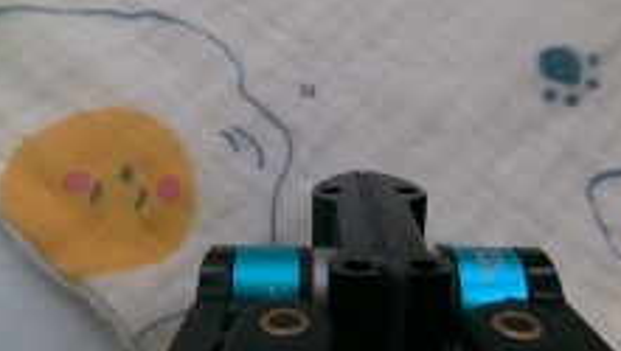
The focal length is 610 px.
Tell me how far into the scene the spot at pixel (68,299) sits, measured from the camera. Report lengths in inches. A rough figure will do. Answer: 4 inches
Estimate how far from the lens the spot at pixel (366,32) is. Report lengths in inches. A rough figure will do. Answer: 6 inches
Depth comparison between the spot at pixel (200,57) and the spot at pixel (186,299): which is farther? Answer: The spot at pixel (200,57)
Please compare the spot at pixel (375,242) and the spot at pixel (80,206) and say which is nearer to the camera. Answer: The spot at pixel (375,242)
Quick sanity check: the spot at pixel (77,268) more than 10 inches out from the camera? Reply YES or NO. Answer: NO
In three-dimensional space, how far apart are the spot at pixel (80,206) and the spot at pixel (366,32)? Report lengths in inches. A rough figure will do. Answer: 3 inches
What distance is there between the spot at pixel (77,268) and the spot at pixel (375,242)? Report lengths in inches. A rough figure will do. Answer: 2 inches
